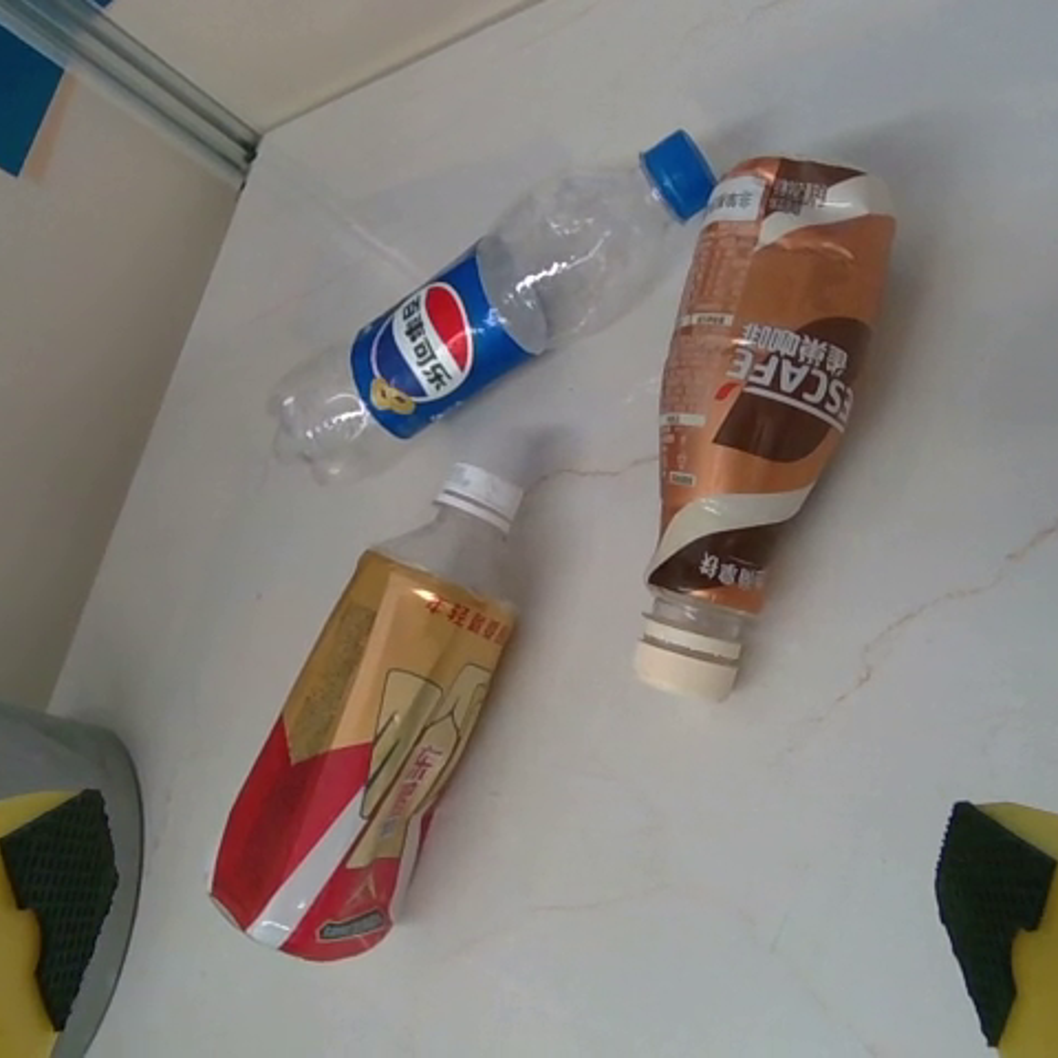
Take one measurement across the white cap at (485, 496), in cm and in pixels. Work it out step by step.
Actual size ≈ 2.9 cm
Edges: (449, 480), (517, 510)
Apparent size = √((517 − 449)² + (510 − 480)²) = 74 px
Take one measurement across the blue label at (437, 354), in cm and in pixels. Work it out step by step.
Actual size ≈ 5.1 cm
Edges: (402, 300), (466, 398)
Apparent size = √((466 − 402)² + (398 − 300)²) = 117 px
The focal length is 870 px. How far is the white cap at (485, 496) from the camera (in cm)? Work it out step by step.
Distance from the camera = focal length × actual size ÷ apparent size = 870 × 2.9 ÷ 74 = 34.1 cm
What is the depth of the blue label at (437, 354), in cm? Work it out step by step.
Distance from the camera = focal length × actual size ÷ apparent size = 870 × 5.1 ÷ 117 = 37.9 cm
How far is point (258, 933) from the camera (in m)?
0.287
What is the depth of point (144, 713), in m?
0.515
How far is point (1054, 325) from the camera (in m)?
0.251
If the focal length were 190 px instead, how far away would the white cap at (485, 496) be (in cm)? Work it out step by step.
Distance from the camera = focal length × actual size ÷ apparent size = 190 × 2.9 ÷ 74 = 7.4 cm
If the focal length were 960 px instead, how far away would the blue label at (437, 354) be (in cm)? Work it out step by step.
Distance from the camera = focal length × actual size ÷ apparent size = 960 × 5.1 ÷ 117 = 41.8 cm
